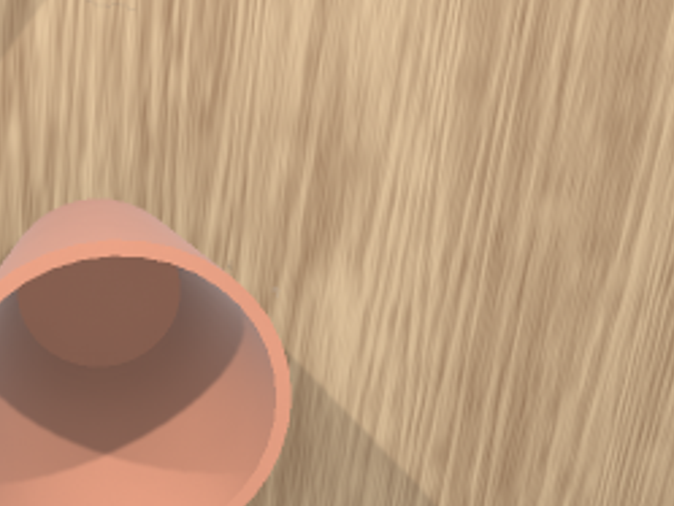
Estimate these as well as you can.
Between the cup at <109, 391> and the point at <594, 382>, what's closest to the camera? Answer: cup at <109, 391>
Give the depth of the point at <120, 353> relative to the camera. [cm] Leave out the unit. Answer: 26.8
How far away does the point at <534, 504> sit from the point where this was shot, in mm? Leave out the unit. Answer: 319
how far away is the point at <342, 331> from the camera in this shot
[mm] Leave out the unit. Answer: 286
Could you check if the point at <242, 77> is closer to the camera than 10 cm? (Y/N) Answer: N.
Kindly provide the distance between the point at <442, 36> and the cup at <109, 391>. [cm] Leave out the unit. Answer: 12.3
